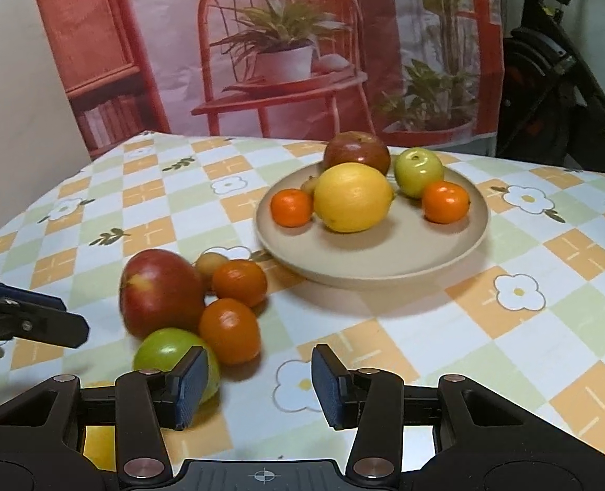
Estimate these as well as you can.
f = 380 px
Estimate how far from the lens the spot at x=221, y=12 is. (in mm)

773 mm

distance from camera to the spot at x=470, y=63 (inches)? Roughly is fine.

40 in

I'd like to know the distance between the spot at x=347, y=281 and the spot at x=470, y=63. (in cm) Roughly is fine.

109 cm

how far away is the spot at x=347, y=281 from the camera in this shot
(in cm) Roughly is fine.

25 cm

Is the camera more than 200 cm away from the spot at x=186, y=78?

No

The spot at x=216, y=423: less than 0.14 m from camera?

No

